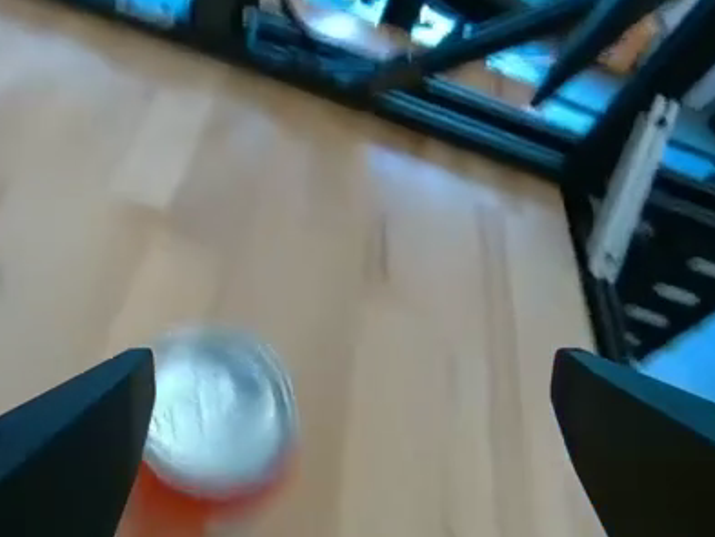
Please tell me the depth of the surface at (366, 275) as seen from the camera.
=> 416 mm
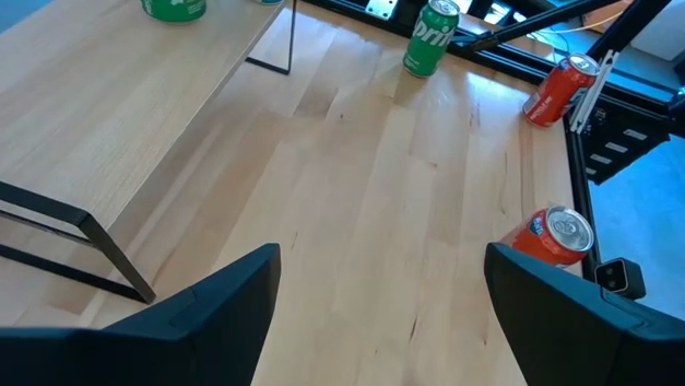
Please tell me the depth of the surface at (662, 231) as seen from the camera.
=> 1767 mm
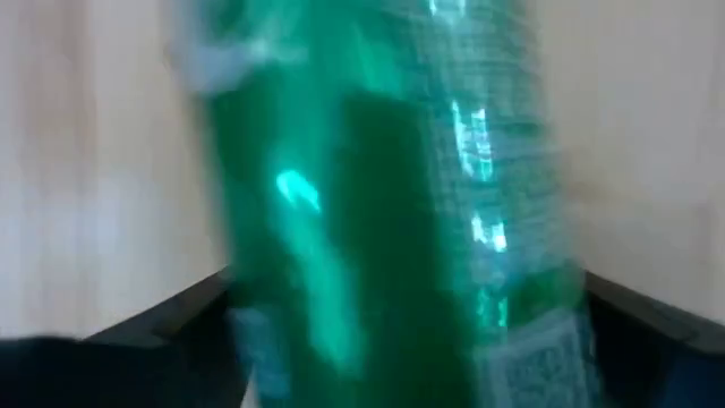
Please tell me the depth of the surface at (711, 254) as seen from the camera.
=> 102 mm
